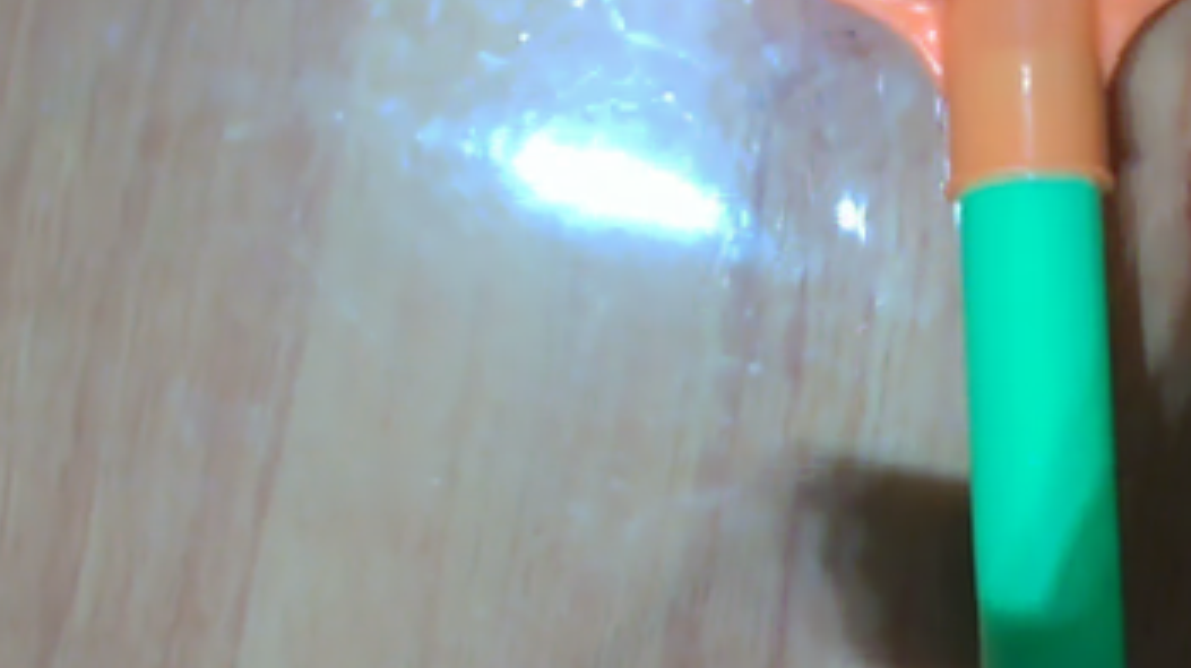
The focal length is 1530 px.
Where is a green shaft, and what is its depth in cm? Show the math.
Location: (1036, 239)
Opposite edges: (976, 518), (1114, 511)
Size in pixels = √((1114 - 976)² + (518 - 511)²) = 138 px
True size ≈ 1.6 cm
Depth = focal length · true size / size in pixels = 1530 · 1.6 / 138 = 17.7 cm
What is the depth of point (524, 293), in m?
0.258
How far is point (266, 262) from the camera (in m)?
0.260
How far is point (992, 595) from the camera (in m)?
0.181
